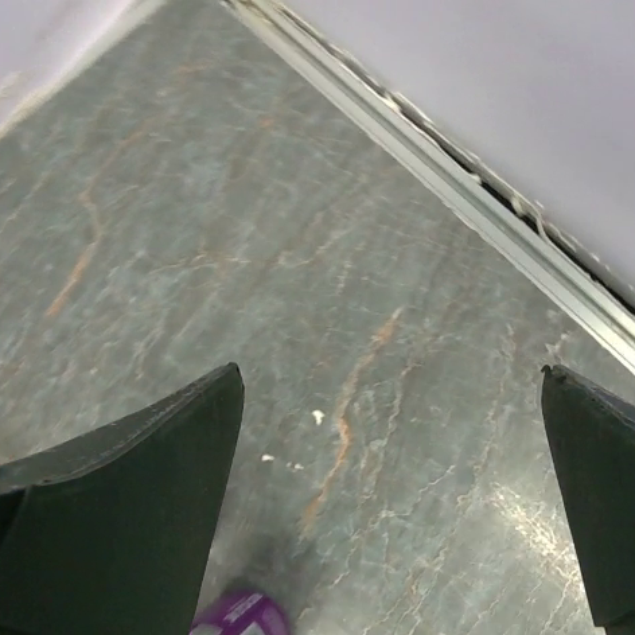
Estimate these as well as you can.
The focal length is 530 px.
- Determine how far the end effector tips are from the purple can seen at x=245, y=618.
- Around 25.0 cm, I'd say.
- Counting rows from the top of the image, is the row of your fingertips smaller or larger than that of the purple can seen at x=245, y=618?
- The row number is smaller for the fingertips.
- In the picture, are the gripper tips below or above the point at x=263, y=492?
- In the picture, the gripper tips are above the point at x=263, y=492.
